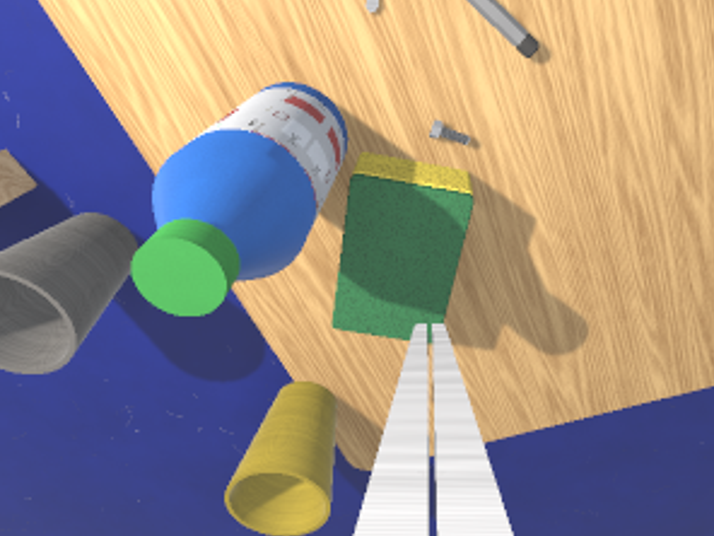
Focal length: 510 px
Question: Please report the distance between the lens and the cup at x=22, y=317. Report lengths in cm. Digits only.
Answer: 32.7

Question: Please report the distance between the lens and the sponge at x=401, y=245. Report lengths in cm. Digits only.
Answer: 28.1

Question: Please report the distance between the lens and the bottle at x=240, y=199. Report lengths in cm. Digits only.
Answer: 18.5

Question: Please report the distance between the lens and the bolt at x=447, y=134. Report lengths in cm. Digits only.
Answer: 27.8

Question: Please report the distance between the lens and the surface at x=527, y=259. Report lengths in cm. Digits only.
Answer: 32.1

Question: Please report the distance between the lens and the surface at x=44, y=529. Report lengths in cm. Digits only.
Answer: 54.6

